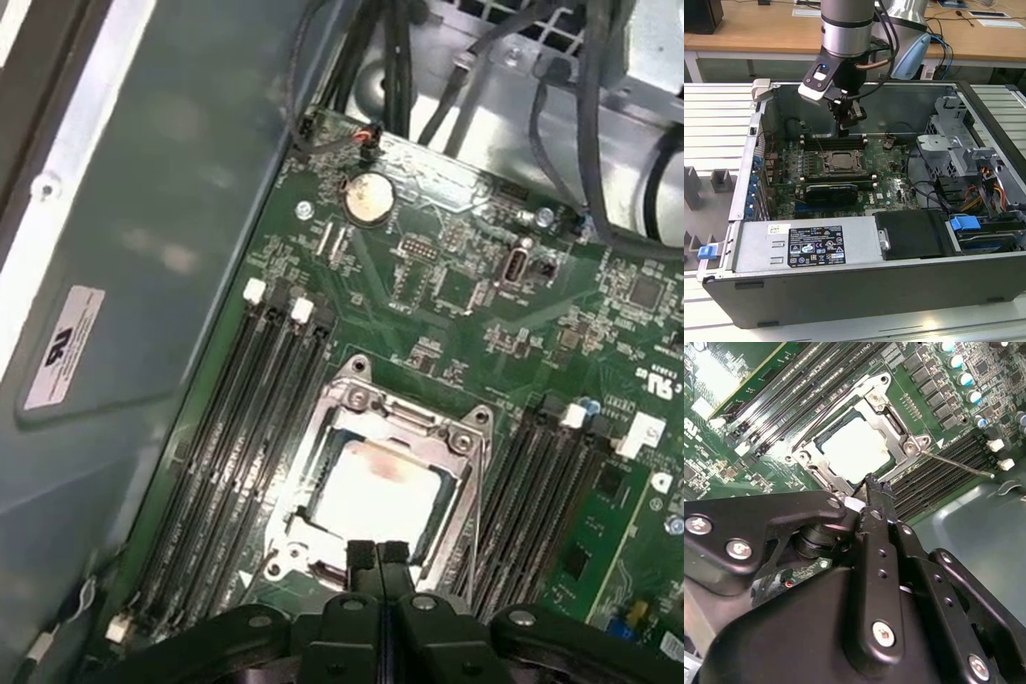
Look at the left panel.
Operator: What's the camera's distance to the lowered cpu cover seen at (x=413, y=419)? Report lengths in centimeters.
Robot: 23.2 cm
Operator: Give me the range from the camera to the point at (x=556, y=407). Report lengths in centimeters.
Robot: 22.9 cm
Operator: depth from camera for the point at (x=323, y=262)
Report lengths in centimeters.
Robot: 24.0 cm
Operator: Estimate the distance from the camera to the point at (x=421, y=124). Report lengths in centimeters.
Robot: 25.5 cm
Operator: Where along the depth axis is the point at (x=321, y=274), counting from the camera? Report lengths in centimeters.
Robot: 24.0 cm
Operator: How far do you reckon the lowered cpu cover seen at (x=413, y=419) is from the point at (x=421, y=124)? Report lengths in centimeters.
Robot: 13.2 cm
